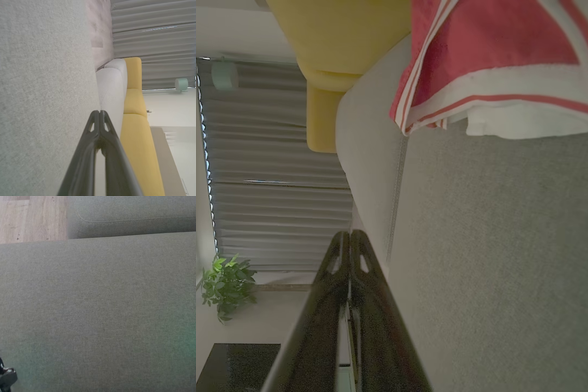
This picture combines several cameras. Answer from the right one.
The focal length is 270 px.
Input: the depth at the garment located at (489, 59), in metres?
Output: About 0.154 metres from the camera.
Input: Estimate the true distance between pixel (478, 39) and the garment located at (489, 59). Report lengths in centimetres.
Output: Roughly 1.2 centimetres.
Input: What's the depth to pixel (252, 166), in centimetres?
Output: Looks like 342.7 centimetres.
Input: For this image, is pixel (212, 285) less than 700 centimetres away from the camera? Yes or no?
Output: yes
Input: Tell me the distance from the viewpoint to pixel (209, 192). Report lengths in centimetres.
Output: It's roughly 336.2 centimetres from the lens.
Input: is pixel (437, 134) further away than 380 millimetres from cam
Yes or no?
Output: no
